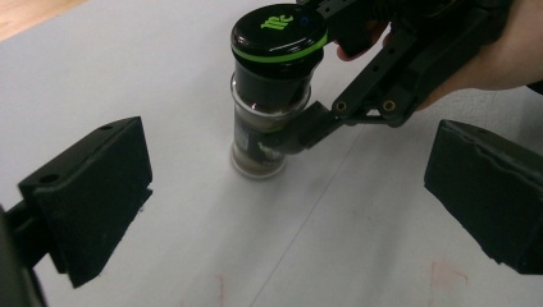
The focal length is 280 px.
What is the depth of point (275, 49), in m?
0.11
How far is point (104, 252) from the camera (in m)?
0.07
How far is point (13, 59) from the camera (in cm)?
22.9
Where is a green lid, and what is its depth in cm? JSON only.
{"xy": [279, 32], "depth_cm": 11.5}
